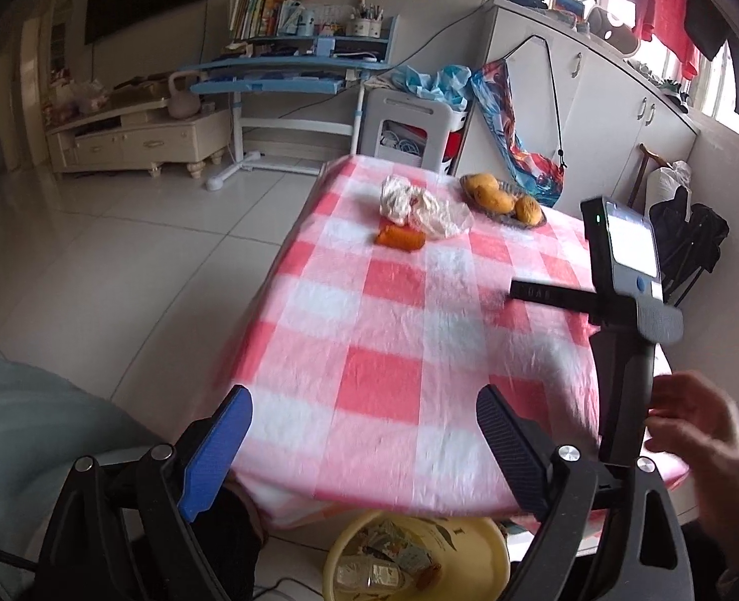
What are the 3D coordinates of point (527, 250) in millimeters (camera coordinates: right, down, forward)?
(214, -68, 379)

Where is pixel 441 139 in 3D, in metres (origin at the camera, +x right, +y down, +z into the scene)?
(0.278, -0.615, 1.049)

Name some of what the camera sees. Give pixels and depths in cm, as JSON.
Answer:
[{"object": "round yellow plastic basin", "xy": [485, 556], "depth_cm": 29.4}, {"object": "worktop", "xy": [415, 340], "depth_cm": 24.2}]

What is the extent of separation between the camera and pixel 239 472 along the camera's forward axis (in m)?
0.156

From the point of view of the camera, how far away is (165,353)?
64.3 centimetres

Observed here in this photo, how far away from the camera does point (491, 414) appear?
97 mm

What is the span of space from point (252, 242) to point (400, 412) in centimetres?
92.9

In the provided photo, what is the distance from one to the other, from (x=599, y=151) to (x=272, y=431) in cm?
153.8

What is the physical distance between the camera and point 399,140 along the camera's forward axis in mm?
1154

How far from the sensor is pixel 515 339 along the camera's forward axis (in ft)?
0.856

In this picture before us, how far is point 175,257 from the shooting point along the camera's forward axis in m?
0.875

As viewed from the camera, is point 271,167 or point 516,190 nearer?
point 516,190

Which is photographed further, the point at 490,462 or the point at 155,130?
the point at 155,130

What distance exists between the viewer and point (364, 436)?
0.588ft

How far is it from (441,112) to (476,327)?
1030 millimetres

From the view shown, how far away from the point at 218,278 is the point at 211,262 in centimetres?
8.3

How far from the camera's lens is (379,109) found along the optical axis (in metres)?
1.074
